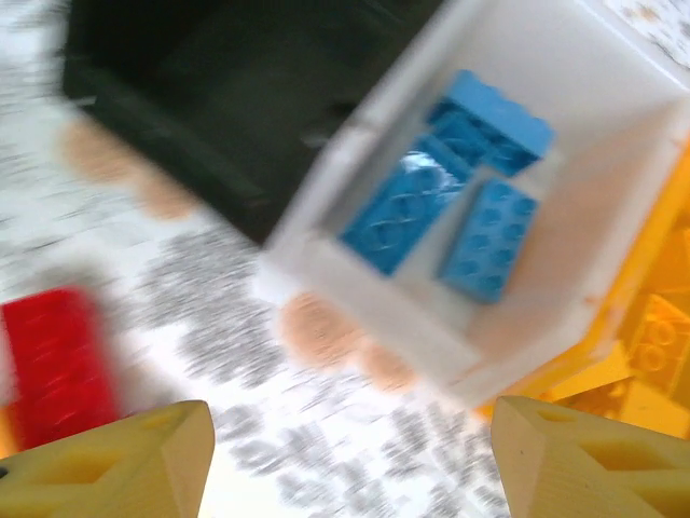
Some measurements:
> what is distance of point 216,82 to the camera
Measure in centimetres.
roughly 22.9 cm
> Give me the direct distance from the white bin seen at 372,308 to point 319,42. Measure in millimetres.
roughly 161 mm
